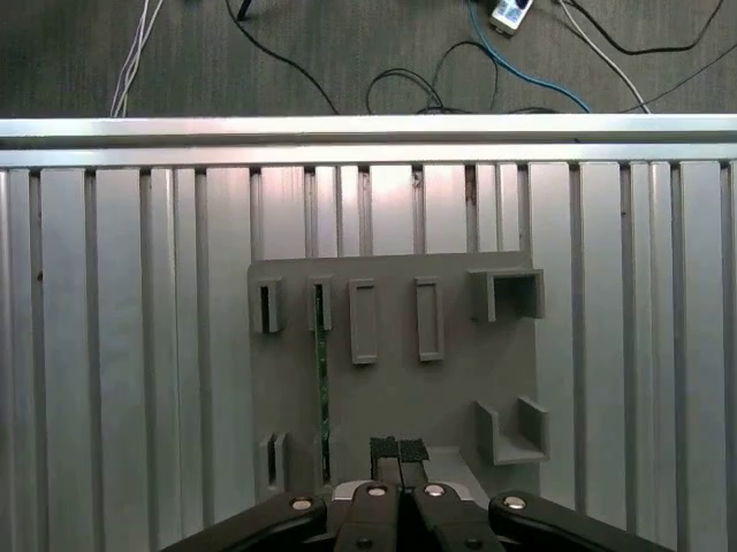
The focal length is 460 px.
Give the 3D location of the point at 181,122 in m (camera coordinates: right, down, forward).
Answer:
(-0.135, -0.117, 0.330)

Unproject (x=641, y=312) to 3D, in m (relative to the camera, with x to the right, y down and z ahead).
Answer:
(0.209, 0.022, 0.344)

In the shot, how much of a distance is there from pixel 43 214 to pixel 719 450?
536 mm

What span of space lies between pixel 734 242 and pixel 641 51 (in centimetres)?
114.2

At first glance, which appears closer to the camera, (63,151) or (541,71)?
(63,151)

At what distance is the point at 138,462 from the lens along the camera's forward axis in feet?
1.08

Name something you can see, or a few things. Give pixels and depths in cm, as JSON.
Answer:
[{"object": "floor", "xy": [397, 41], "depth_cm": 116.4}, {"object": "grey fixture plate", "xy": [461, 380], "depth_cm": 33.0}]

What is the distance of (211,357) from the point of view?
333 mm

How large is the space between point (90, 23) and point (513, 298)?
1330 millimetres

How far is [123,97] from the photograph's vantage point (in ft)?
3.73

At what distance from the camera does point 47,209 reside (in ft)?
1.08

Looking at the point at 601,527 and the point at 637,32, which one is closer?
the point at 601,527

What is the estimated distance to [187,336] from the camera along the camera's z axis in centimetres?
33.2

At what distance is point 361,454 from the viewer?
327mm

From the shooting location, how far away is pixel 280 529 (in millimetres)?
99

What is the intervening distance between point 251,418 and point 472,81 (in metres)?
1.11

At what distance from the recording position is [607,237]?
0.34 meters

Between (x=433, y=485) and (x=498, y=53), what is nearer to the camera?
(x=433, y=485)
